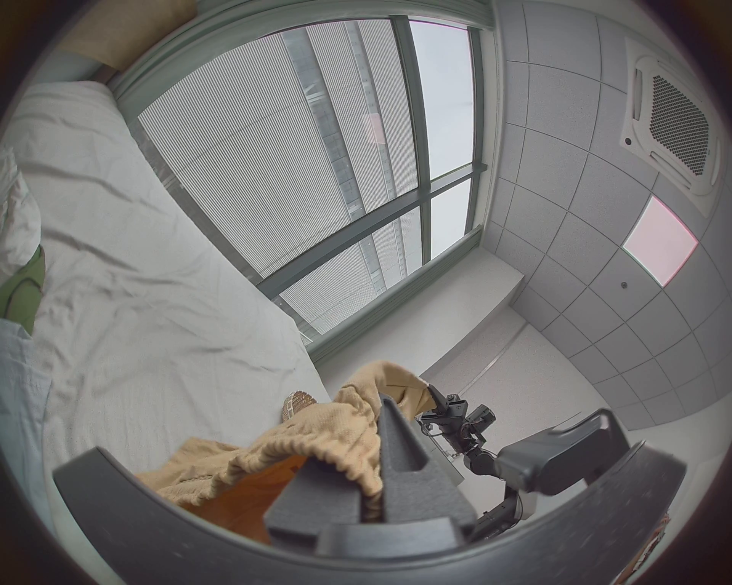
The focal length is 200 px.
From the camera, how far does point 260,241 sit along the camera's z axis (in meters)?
1.21

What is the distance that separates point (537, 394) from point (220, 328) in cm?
340.3

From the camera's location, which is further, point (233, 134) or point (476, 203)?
point (476, 203)

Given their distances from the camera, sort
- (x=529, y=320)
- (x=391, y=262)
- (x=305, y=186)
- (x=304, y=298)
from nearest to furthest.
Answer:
(x=305, y=186), (x=304, y=298), (x=391, y=262), (x=529, y=320)

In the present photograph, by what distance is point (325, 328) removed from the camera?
2010mm

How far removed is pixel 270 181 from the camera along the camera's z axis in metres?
1.00

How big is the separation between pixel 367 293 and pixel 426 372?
107.3 cm

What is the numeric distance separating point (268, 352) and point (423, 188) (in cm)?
178.7

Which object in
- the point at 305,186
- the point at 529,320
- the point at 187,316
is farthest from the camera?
the point at 529,320

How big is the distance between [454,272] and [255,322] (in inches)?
92.64

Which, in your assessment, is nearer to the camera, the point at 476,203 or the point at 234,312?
the point at 234,312

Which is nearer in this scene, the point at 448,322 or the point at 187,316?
the point at 187,316

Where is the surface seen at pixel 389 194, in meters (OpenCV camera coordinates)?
(0.198, -0.839, 1.557)

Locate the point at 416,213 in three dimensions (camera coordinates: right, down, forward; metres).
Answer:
(0.490, -0.776, 1.808)

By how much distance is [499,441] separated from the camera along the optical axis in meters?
1.82

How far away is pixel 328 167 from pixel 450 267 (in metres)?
1.99

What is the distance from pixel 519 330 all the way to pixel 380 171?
9.529 feet

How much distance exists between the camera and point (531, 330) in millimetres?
2459

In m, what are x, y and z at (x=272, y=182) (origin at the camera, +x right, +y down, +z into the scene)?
(-0.553, -0.663, 1.016)

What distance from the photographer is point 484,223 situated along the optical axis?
2.27 m

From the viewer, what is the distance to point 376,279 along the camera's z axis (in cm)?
201.8

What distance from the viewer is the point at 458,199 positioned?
6.603 feet

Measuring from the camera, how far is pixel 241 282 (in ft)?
3.38
